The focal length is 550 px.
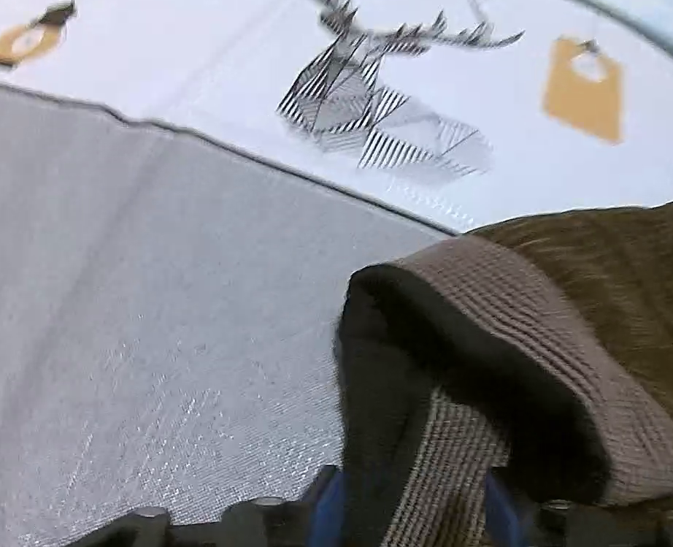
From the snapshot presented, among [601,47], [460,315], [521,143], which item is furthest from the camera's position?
[601,47]

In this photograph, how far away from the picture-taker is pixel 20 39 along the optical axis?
32.5 cm

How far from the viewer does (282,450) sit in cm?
20.7

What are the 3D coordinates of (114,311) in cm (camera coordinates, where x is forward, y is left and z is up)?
(23.0, 10.0, -1.4)

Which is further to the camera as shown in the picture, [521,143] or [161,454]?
[521,143]

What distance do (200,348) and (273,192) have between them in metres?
0.089

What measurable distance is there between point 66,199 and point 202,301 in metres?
0.100

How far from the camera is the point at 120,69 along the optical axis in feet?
1.022

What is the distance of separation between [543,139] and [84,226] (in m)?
0.270

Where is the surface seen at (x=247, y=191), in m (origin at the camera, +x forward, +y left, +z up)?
(0.270, 0.045, 0.041)

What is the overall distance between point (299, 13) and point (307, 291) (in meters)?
0.224

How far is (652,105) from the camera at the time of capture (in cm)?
36.6

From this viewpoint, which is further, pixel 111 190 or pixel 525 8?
pixel 525 8

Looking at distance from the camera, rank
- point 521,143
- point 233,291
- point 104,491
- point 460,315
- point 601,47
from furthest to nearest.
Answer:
point 601,47
point 521,143
point 233,291
point 104,491
point 460,315

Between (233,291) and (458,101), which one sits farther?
(458,101)

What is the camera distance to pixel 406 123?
1.013ft

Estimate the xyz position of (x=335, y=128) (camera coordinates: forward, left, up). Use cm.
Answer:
(29.9, 0.2, 8.2)

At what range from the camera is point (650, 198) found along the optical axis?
0.309 meters

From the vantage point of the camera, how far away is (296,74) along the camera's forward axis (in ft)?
1.052

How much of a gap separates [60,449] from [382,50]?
0.300 metres

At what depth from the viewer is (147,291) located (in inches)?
9.31

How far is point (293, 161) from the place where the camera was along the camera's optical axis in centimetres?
28.3

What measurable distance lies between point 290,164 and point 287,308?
8.4 cm
